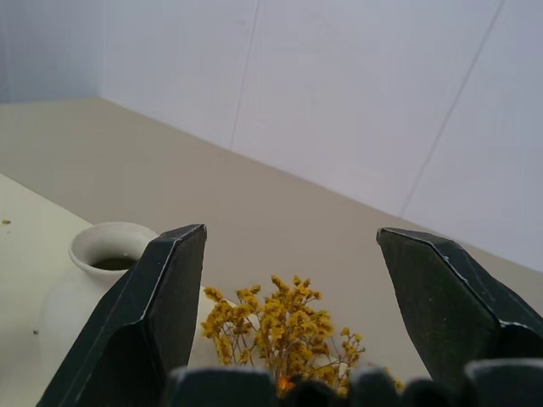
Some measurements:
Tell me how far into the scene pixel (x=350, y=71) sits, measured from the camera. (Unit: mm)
573 millimeters
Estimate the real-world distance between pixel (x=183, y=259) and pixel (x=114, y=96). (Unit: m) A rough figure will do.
0.86 meters
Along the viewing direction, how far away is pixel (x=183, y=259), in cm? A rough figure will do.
8 centimeters
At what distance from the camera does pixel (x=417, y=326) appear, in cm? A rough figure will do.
8 centimeters
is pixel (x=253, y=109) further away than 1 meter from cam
No
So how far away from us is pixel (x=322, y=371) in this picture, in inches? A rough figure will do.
10 inches
